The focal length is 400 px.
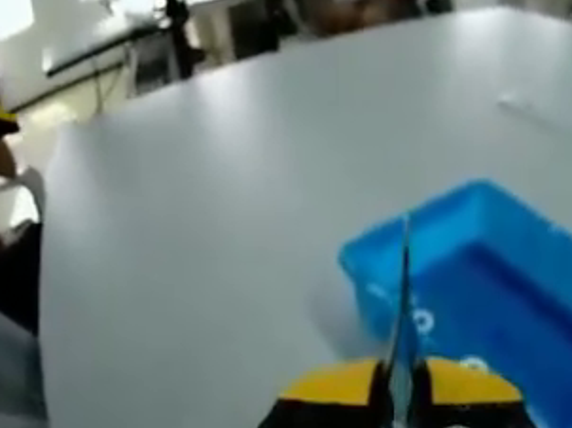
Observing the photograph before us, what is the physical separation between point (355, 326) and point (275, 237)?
0.370ft

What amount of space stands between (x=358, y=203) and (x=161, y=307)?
193mm

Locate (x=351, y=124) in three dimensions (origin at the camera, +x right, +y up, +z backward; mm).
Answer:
(78, 109, -477)

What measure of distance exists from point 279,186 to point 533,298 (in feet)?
0.831

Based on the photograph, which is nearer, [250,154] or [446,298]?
[446,298]

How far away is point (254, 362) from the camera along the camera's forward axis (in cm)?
25.3

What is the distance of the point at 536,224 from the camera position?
222 mm

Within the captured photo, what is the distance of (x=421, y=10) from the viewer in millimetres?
1599

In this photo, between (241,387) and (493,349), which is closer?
(493,349)

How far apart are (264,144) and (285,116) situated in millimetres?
73

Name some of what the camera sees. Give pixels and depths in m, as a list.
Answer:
- container [544,313]: 0.221 m

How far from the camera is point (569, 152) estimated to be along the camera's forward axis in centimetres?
35.0

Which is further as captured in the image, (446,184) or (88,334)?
(446,184)

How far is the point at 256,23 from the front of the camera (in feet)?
7.739

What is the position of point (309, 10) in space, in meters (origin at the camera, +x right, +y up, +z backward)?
(0.087, 1.152, -2.099)

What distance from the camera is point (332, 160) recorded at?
0.419 metres

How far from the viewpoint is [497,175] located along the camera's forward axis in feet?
1.138

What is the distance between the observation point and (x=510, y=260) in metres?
0.254
